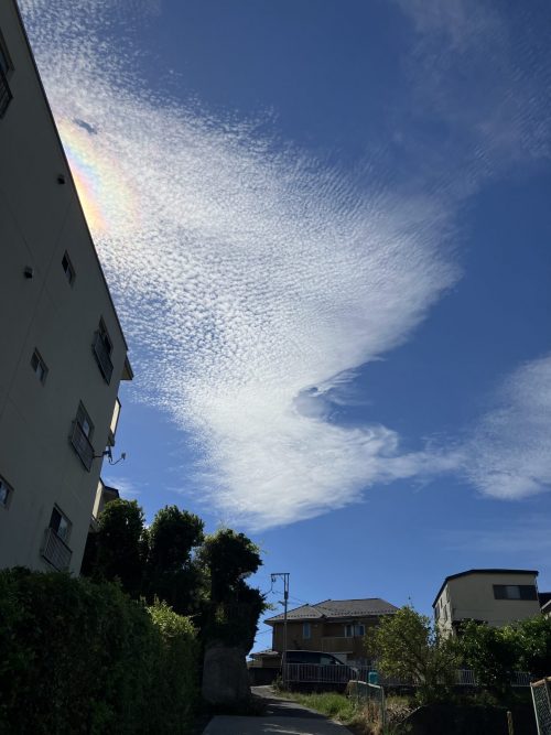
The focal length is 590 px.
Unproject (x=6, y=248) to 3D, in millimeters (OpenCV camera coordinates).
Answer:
(-4446, -1964, 9719)

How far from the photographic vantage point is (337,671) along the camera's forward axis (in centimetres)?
2716

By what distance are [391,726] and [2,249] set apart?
13.4m

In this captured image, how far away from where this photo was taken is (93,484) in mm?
15211

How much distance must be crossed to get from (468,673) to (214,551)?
10.8 metres

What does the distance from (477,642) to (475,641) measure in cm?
7

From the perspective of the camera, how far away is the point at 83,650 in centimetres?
561

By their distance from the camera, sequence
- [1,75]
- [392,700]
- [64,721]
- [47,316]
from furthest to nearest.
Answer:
[392,700], [47,316], [1,75], [64,721]

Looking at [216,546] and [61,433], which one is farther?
[216,546]

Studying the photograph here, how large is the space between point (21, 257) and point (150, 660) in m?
6.86

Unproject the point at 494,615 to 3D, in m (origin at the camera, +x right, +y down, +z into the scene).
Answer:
(14.43, 16.35, 38.84)

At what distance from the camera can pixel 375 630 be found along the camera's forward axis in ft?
61.5

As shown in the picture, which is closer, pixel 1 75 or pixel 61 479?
pixel 1 75

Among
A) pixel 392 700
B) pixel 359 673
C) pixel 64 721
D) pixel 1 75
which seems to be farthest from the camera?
pixel 359 673

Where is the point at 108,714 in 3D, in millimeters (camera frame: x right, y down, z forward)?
(-1735, 3607, 6121)

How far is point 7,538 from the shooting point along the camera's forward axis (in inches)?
404

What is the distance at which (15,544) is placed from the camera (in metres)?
10.6

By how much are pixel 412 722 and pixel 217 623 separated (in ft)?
28.1

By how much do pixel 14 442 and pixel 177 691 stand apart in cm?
530

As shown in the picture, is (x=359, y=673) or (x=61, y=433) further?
(x=359, y=673)

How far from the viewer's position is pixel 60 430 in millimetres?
12430

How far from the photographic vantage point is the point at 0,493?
1016 cm

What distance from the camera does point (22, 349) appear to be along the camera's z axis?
1041 centimetres
